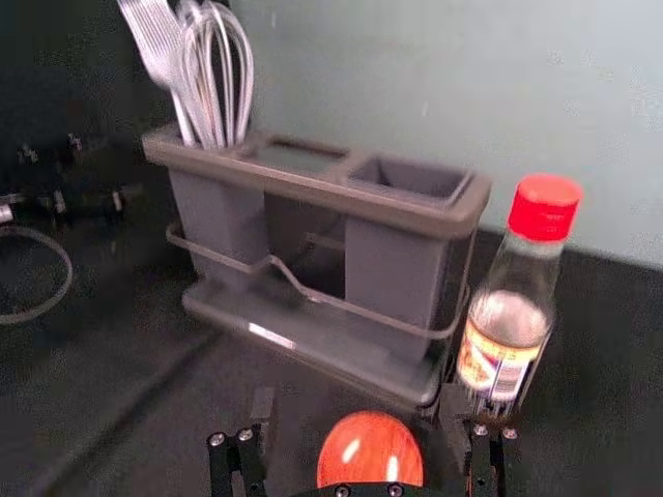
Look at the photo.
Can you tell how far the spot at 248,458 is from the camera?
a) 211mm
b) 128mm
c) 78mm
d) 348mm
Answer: b)
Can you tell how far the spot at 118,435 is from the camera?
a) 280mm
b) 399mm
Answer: a)
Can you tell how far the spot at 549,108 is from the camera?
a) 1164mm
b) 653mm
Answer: b)
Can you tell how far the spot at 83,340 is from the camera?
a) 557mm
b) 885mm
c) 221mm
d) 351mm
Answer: d)
